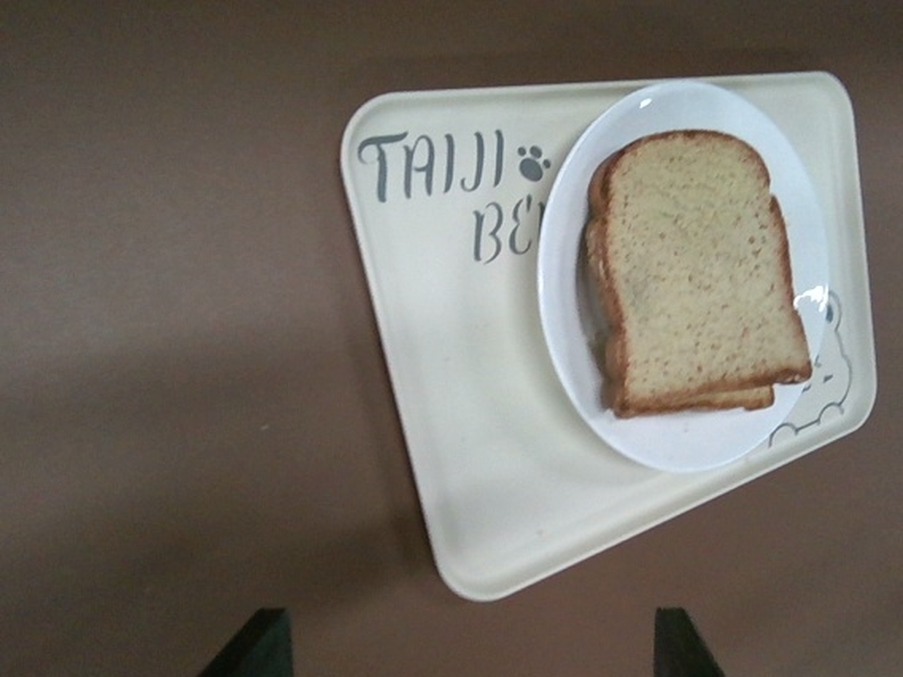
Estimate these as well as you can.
remaining fingertip advance to the plate at 693,441? (Unit: cm)
about 22.8cm
Lining up with the plate at 693,441 — what's the left/right and up/down move for the gripper? (Unit: cm)
12.4cm to the right, 0.9cm up
